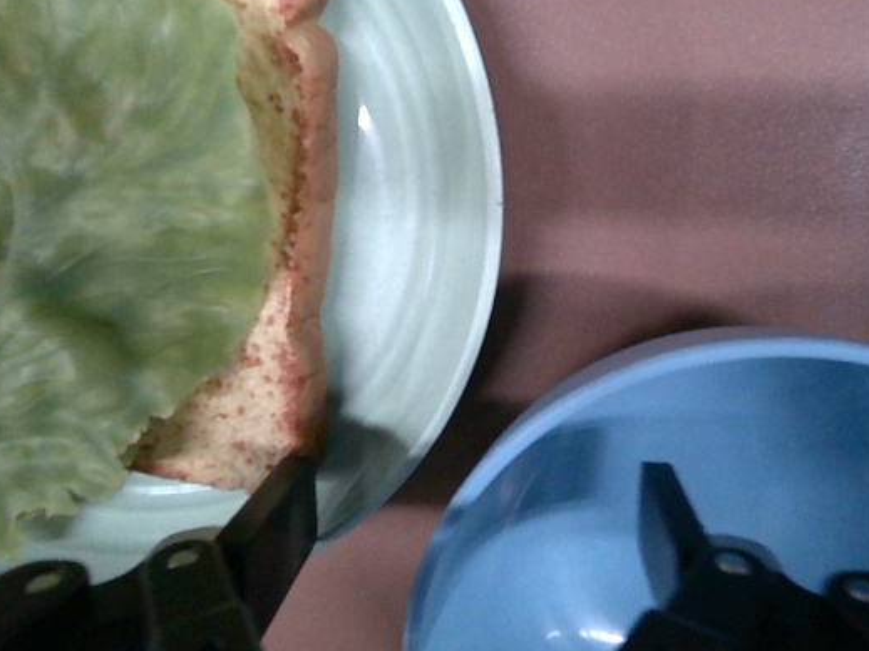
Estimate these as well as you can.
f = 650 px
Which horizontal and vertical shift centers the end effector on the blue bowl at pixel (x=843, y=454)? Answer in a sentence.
Translate 0.089 metres to the right and 0.015 metres up.
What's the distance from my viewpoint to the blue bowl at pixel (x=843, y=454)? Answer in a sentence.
It's roughly 0.157 metres from the lens.
